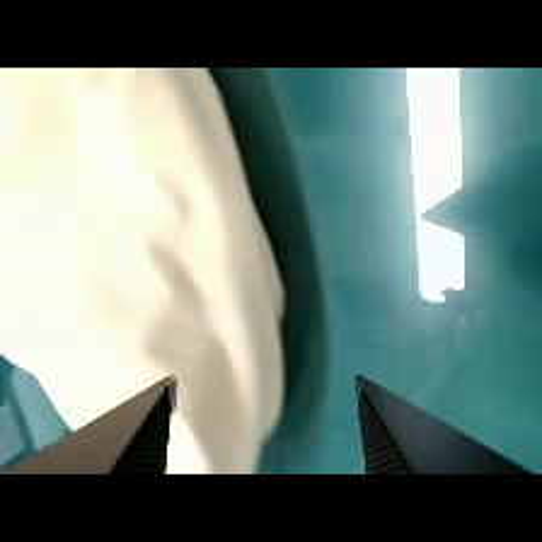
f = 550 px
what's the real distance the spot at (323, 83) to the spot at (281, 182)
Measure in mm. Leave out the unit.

41

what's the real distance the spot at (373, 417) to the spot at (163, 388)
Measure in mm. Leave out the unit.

58

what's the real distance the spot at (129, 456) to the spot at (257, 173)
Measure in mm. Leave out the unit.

137

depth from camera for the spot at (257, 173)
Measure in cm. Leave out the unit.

22.7

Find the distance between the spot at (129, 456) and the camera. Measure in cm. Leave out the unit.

12.9

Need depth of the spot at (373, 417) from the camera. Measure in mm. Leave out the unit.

148

